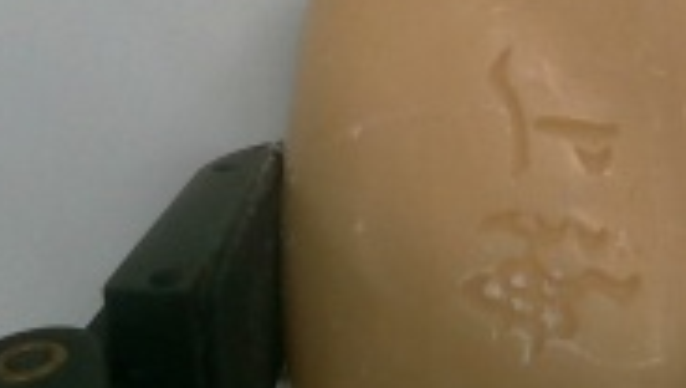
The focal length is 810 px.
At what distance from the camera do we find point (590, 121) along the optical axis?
7.1 cm

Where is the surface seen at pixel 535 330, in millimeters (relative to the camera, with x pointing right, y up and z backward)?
(17, -12, -69)

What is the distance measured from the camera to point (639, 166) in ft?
0.23

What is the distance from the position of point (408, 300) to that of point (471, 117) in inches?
0.69

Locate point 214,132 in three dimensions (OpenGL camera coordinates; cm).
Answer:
(-1.7, 0.8, -11.1)

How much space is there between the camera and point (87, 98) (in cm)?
11.4

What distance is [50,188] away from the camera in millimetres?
112

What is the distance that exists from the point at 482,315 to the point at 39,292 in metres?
0.06

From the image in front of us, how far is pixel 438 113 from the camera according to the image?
74mm

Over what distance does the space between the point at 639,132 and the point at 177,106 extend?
0.210ft

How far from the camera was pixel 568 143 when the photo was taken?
0.07 metres

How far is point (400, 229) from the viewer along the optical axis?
0.07m

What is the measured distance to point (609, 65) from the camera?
2.86 inches

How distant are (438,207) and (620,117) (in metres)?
0.02

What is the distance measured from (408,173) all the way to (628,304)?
2.3 centimetres

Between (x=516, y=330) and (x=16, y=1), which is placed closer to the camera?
(x=516, y=330)

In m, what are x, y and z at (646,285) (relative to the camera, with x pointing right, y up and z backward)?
(0.027, -0.008, -0.069)

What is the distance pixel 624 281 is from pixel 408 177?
0.02 meters

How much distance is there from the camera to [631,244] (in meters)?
0.07
